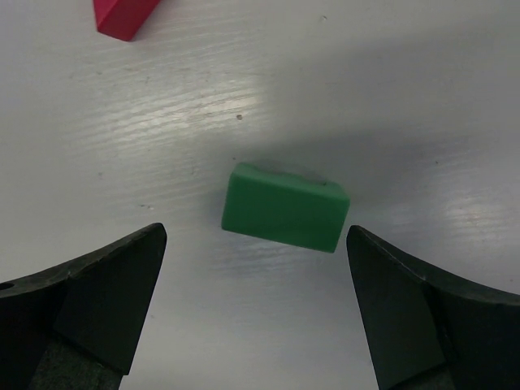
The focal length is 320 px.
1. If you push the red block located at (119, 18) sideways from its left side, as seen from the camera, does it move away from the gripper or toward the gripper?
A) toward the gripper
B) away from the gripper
A)
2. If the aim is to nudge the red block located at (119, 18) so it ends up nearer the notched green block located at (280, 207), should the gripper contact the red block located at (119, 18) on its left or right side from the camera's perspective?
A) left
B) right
A)
